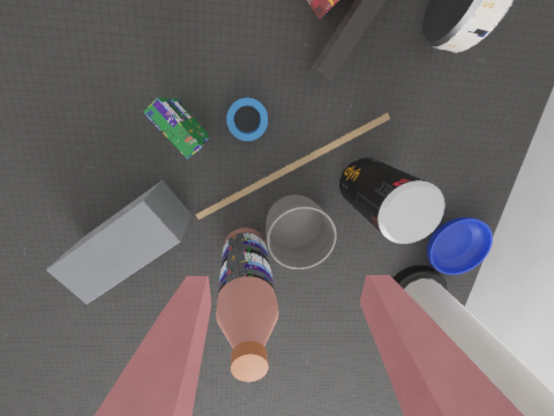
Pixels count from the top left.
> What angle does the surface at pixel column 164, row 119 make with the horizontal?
roughly 0°
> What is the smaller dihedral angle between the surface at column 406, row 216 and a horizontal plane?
roughly 0°
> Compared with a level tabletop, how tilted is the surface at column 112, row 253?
roughly 0°
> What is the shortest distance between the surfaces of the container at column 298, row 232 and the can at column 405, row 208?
roughly 0.032 meters
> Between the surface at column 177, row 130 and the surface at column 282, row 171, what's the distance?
roughly 0.153 meters
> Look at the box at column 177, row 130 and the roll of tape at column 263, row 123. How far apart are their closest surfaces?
roughly 0.026 meters
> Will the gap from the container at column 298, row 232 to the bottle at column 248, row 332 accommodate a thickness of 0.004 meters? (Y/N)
Y
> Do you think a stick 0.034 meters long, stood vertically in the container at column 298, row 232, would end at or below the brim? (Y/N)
Y
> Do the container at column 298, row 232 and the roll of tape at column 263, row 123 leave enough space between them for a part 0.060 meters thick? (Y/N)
Y
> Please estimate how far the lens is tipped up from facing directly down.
roughly 22°
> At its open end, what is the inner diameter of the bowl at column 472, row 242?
roughly 0.085 meters
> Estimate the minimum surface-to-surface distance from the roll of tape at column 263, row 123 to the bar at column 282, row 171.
roughly 0.052 meters
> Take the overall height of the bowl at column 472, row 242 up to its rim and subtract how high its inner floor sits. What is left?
roughly 0.019 meters
